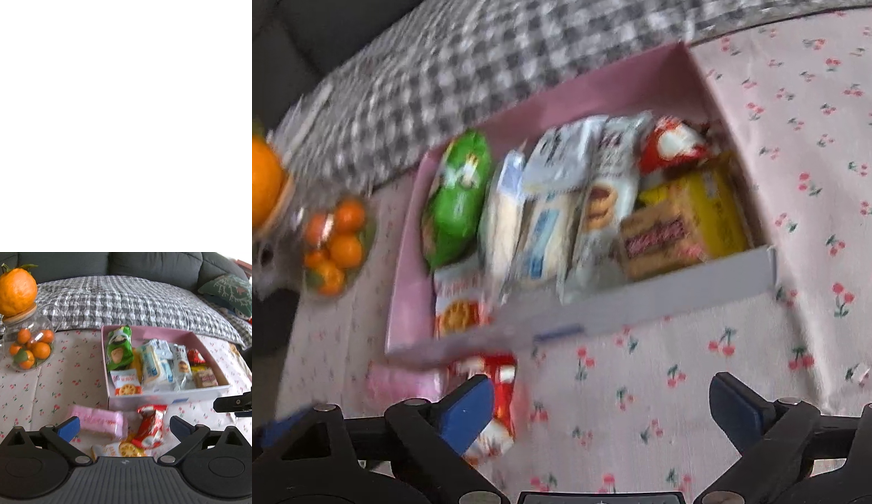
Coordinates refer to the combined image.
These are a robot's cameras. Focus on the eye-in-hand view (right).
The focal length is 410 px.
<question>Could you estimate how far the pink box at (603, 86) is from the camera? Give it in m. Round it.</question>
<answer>0.31</answer>
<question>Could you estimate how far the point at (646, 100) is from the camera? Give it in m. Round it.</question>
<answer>0.32</answer>
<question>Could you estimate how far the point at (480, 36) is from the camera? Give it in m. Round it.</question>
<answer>0.39</answer>
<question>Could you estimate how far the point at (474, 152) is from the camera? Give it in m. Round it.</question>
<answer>0.33</answer>
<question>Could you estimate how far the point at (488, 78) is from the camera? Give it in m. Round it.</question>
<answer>0.37</answer>
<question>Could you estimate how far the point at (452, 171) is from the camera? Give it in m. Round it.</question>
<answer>0.31</answer>
